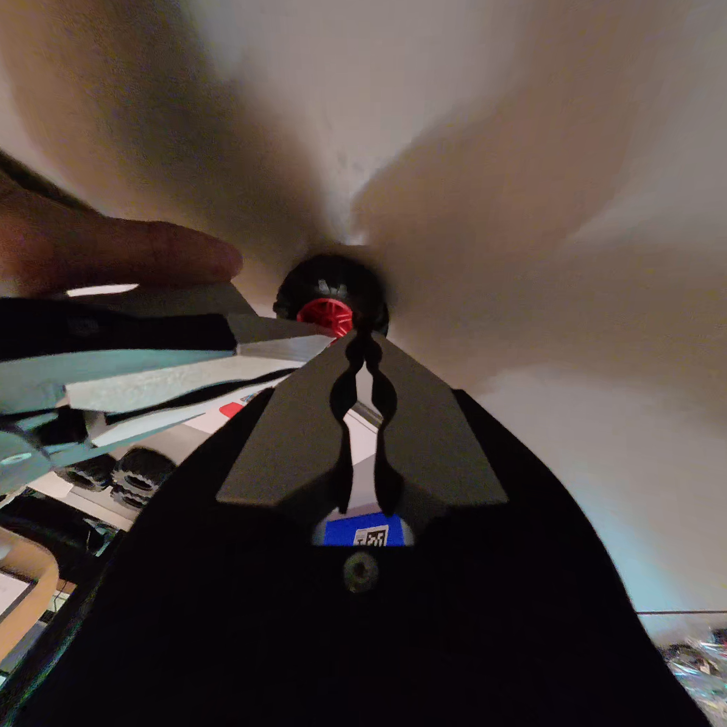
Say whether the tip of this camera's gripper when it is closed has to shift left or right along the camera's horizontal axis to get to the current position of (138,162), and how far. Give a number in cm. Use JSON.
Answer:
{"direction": "left", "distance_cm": 10.3}

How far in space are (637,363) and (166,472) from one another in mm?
391

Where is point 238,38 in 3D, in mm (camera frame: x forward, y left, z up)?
(108, 44, 115)

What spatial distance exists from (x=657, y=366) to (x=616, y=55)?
0.138 meters

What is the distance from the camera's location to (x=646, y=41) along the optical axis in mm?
93

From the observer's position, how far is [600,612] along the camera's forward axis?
0.160 ft

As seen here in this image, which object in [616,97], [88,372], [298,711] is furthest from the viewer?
[616,97]

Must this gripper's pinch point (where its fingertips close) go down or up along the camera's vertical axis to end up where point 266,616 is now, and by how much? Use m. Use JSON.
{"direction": "down", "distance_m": 0.052}

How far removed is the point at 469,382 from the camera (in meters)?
0.186

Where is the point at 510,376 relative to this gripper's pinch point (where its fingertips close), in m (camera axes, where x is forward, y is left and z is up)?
(0.026, -0.086, -0.022)

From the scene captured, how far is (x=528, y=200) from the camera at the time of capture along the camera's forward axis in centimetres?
12.3

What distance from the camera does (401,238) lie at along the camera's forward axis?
14.1 cm

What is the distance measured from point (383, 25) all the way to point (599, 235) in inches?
4.38

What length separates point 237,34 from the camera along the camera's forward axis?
10.8cm

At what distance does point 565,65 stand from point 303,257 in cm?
11.9

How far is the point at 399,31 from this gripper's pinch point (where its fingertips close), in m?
0.109

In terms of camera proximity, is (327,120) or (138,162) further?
(138,162)

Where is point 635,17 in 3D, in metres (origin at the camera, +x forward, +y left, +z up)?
(0.090, -0.080, 0.102)

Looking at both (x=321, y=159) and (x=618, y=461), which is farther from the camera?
(x=618, y=461)

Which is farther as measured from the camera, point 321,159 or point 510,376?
point 510,376

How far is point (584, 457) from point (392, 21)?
0.252 m

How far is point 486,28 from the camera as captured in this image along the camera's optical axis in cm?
9.7

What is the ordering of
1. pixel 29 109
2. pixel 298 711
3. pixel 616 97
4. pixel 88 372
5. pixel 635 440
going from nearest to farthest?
1. pixel 298 711
2. pixel 88 372
3. pixel 616 97
4. pixel 29 109
5. pixel 635 440

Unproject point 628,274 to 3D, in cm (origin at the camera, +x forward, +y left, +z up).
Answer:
(13.3, -11.6, 3.9)

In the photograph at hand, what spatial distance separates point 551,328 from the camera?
0.510ft

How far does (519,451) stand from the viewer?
0.251ft

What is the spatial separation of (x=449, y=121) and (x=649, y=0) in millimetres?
58
